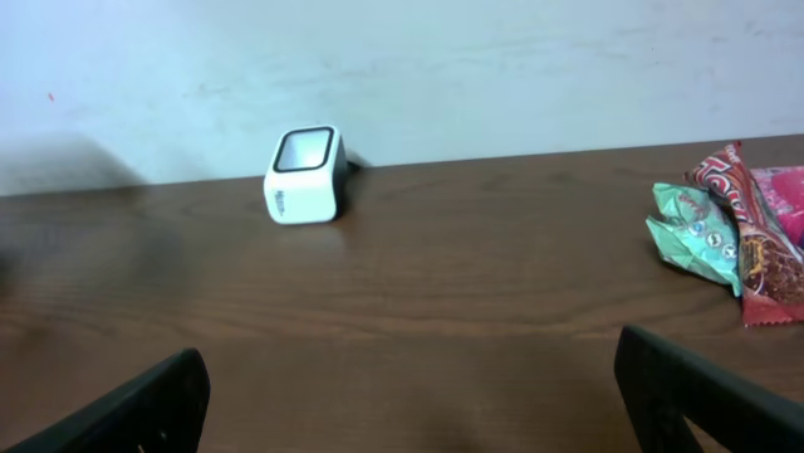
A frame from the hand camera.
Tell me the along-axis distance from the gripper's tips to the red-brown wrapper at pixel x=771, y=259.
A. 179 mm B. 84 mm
A
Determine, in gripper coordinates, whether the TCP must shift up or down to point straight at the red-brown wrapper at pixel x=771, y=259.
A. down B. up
A
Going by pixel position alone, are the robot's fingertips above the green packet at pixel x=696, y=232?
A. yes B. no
B
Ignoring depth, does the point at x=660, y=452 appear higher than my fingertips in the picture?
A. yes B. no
B
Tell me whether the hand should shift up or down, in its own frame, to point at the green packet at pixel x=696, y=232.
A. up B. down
B
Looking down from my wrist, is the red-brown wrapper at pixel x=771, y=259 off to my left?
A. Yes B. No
B
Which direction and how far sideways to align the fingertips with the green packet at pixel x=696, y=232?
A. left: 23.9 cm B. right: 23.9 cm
B
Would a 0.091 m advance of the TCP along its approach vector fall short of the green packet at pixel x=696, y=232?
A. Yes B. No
A
